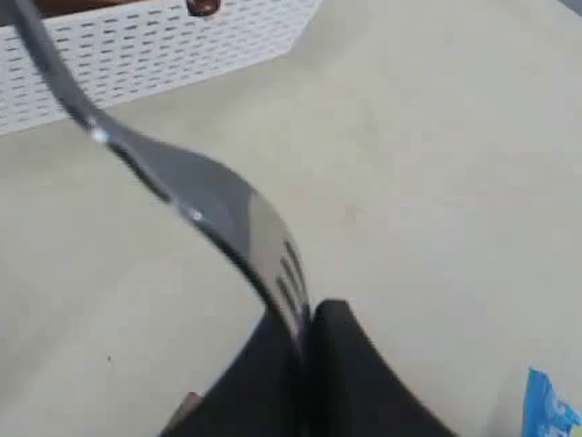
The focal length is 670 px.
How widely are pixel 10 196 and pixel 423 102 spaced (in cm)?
24.9

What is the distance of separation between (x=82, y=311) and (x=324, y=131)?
16.8 centimetres

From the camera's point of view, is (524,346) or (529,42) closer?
(524,346)

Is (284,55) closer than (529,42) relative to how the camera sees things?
Yes

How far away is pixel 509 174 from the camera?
0.42 metres

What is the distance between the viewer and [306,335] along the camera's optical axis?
0.336 feet

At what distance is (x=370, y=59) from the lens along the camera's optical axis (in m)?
0.42

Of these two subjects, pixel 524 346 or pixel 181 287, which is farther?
pixel 524 346

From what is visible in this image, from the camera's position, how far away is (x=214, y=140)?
0.36 m

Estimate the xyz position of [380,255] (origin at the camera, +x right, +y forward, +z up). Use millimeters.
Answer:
(48, 365, -20)

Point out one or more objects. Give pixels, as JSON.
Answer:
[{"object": "steel fork", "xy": [188, 196]}]

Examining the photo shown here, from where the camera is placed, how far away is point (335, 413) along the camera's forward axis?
81 mm

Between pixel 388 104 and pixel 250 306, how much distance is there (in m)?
0.16

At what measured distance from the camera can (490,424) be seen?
0.34 m

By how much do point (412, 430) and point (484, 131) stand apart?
1.235ft

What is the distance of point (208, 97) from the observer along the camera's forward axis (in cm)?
37.3

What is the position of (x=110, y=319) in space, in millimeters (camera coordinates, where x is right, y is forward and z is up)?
(-82, 308, -45)

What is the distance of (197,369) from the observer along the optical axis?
31.0cm
